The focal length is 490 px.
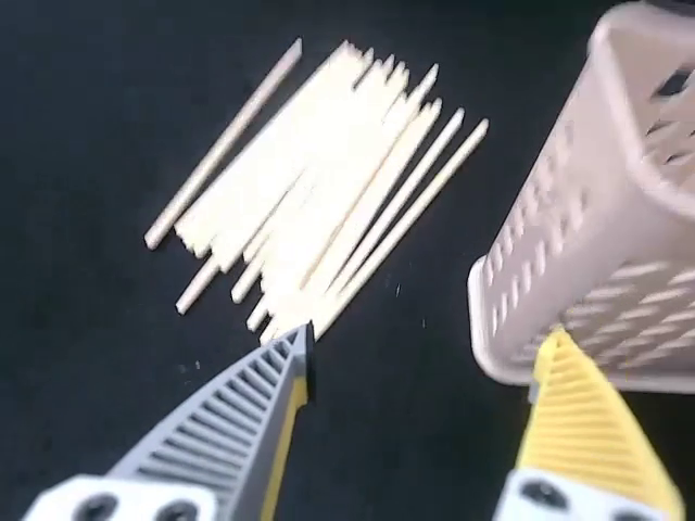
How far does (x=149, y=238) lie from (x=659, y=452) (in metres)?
0.29

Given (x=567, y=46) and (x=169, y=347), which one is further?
(x=567, y=46)

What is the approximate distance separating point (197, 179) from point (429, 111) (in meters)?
0.16

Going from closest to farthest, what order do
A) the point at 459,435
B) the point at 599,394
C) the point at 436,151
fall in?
the point at 599,394 < the point at 459,435 < the point at 436,151

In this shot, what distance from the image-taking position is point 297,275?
27.7cm

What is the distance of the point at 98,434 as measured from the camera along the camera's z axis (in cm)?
24.4

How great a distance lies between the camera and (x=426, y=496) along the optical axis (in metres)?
0.23

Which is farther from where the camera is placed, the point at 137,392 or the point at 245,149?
the point at 245,149

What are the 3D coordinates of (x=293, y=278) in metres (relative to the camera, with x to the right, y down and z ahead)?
(-0.024, 0.013, 0.276)

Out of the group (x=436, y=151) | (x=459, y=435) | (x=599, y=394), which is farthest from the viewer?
(x=436, y=151)

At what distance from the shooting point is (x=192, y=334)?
0.874 feet

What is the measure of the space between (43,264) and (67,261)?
13 mm

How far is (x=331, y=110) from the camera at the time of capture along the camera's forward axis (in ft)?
1.10

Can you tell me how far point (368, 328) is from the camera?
269 mm

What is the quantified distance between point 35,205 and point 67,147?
0.147 ft

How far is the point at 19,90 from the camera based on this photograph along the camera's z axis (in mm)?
339

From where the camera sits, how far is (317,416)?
0.25 metres

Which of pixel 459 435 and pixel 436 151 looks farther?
pixel 436 151

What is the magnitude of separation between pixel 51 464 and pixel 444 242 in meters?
0.23

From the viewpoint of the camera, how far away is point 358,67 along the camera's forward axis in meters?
0.35

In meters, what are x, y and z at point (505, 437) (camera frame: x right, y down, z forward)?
(0.084, 0.091, 0.245)

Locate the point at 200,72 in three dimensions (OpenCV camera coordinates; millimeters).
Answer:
(-95, -129, 350)

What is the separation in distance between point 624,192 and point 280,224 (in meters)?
0.20
